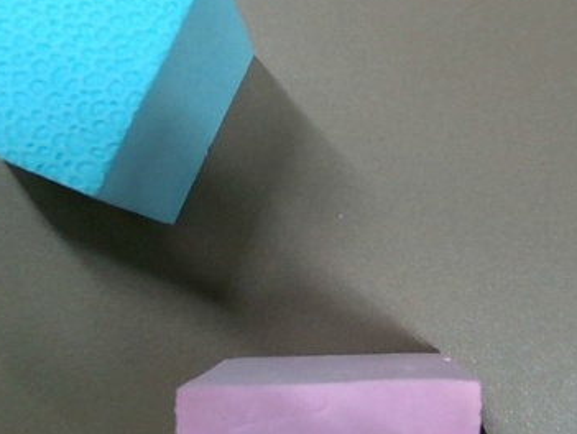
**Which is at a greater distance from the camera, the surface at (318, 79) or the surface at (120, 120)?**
the surface at (318, 79)

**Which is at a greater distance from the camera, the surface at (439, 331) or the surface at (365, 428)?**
the surface at (439, 331)

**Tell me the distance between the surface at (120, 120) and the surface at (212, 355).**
about 8.1 centimetres

